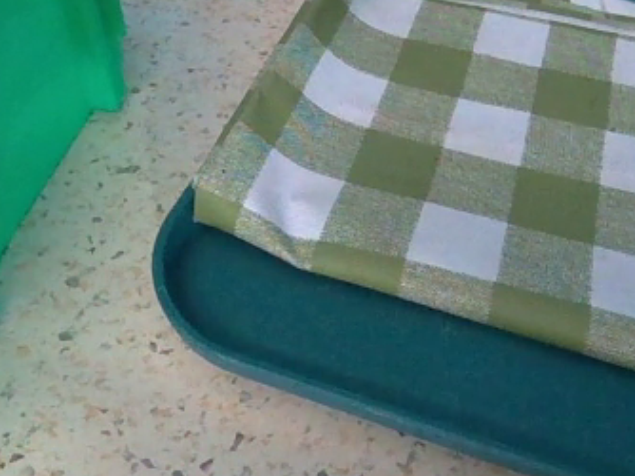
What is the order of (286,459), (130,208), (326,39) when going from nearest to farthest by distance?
(286,459) < (130,208) < (326,39)

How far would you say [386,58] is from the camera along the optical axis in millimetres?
255

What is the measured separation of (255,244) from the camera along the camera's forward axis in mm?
204

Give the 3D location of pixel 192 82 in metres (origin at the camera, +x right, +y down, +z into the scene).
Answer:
(-0.044, -0.055, 0.262)

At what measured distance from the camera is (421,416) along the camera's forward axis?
17.5cm

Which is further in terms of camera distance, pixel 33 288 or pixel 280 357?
pixel 33 288

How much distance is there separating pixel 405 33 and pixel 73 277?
0.463 feet

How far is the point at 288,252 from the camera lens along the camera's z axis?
200mm

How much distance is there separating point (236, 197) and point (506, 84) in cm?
10.4

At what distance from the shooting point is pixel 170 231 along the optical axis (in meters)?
0.200

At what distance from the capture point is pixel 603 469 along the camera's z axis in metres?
0.166

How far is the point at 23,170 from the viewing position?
21.1 centimetres

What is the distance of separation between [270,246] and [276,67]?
0.206ft

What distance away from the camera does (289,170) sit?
0.215 m

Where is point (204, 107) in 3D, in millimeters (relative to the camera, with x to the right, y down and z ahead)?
(-38, -44, 253)

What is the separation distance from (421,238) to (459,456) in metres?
0.058

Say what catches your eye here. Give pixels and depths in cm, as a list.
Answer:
- teal tray (489,400): 17.8 cm
- green checked cloth (622,200): 21.2 cm

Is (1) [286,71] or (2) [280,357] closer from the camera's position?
(2) [280,357]
